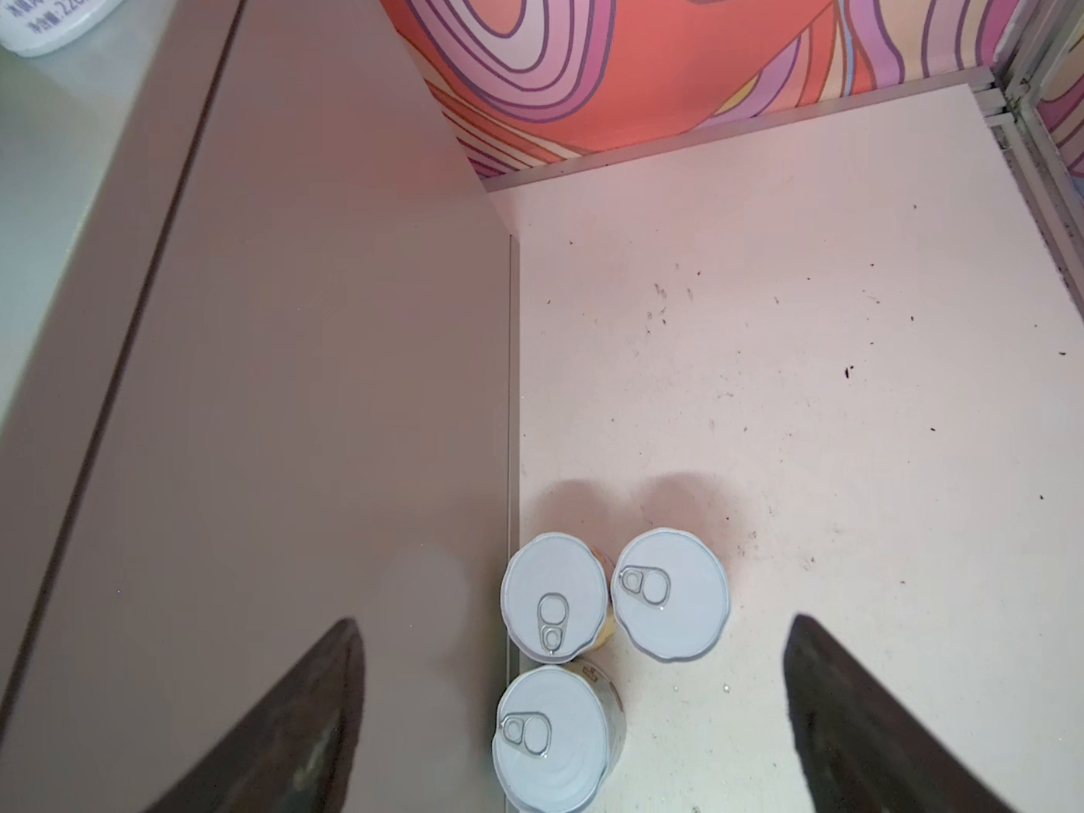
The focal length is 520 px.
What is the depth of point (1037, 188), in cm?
44.7
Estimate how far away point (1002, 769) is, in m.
0.305
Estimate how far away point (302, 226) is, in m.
0.230
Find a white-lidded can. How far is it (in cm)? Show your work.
Pixel: (670, 585)
Endpoints: (622, 627), (719, 563)
Span in the image = sqrt((719 - 622)^2 + (627 - 563)^2) = 116 px
True span: about 7.3 cm
Distance = focal length * true span / span in the image = 520 * 7.3 / 116 = 32.7 cm
